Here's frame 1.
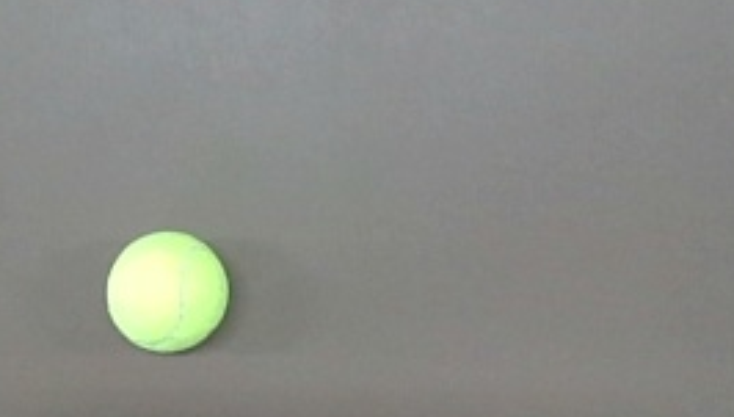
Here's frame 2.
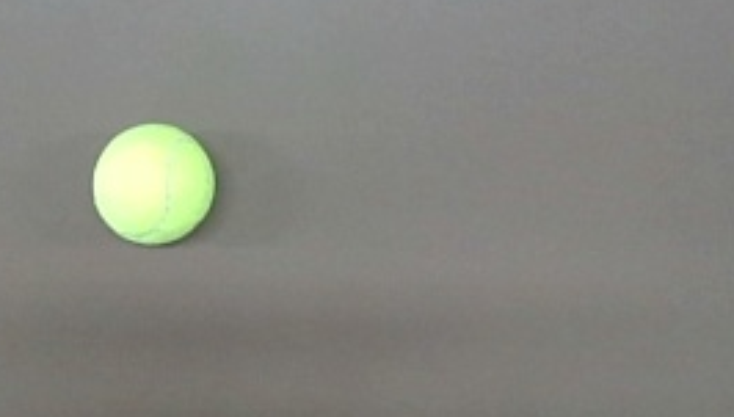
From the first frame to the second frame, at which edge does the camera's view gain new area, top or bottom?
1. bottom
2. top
1
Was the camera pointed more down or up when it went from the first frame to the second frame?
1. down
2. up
1
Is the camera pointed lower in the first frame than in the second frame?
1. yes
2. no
2
